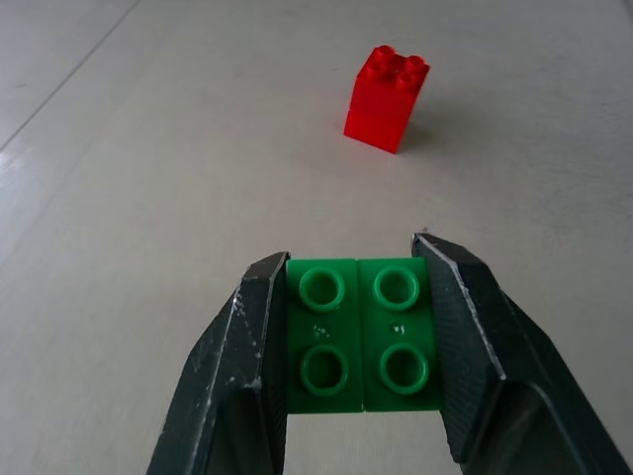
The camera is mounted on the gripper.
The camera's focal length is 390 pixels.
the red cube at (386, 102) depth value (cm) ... 19.0
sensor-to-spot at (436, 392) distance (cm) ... 7.6
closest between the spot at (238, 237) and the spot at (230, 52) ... spot at (238, 237)
